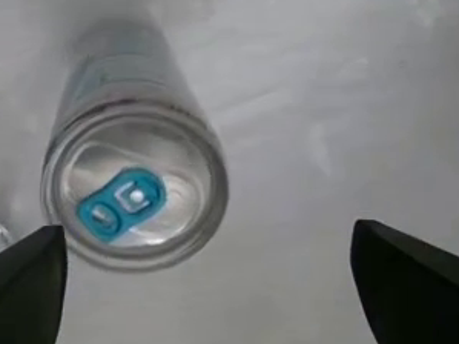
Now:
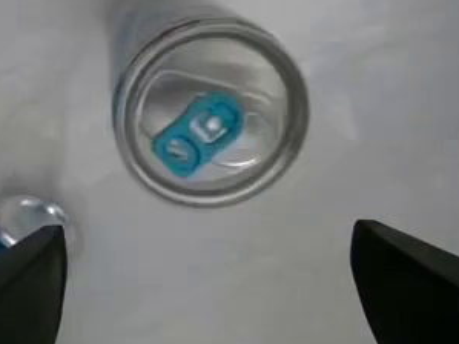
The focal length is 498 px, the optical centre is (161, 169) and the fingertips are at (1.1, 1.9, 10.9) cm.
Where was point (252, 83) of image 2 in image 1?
[178, 163]
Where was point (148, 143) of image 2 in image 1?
[72, 205]
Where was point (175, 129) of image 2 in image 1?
[100, 197]
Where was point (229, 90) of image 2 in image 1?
[154, 167]
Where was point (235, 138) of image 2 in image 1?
[156, 212]
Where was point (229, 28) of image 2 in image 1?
[158, 113]
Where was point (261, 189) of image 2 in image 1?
[179, 260]
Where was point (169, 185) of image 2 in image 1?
[91, 246]
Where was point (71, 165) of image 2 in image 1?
[21, 187]
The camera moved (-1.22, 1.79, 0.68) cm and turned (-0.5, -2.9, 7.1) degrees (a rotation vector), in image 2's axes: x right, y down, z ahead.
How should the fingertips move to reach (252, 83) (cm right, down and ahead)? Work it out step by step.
Same point in image 1: (178, 163)
Lens distortion: small
Corrected for the turn = (178, 163) rotated by (0.5, 2.9, -7.1) degrees = (202, 155)
Disparity in y = 155 - 83 = 72 px
Pixels from centre = 155 - 169 = -14 px
Depth = (focal length * move down - pixels from centre * move ahead) / disparity = (498 * 1.79 - (-14) * 0.68) / 72 = (891.42 - (-9.52)) / 72 = 900.94 / 72 = 12.5 cm
Right of the camera = (x - centre x) * depth / focal length = (252 - 161) * 12.5 / 498 = 2.3 cm
Down from the camera = (y - centre y) * depth / focal length = (83 - 169) * 12.5 / 498 = -2.2 cm
Offset = (right, down, depth) - fingertips = (2.3, -2.2, 12.5) - (1.1, 1.9, 10.9) = (1.2, -4.1, 1.6) cm
Between the fingers? no
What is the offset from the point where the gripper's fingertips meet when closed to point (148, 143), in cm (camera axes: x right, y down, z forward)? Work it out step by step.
Same point in image 1: (72, 205)
Lens distortion: small
Corrected for the turn = (72, 205) rotated by (0.5, 2.9, -7.1) degrees = (103, 209)
Disparity in y = 209 - 143 = 66 px
Pixels from centre = 209 - 169 = 40 px
Depth = (focal length * move down - pixels from centre * move ahead) / disparity = (498 * 1.79 - 40 * 0.68) / 66 = (891.42 - 27.2) / 66 = 864.22 / 66 = 13.1 cm
Right of the camera = (x - centre x) * depth / focal length = (148 - 161) * 13.1 / 498 = -0.3 cm
Down from the camera = (y - centre y) * depth / focal length = (143 - 169) * 13.1 / 498 = -0.7 cm
Offset = (right, down, depth) - fingertips = (-0.3, -0.7, 13.1) - (1.1, 1.9, 10.9) = (-1.4, -2.6, 2.2) cm
Between the fingers? no
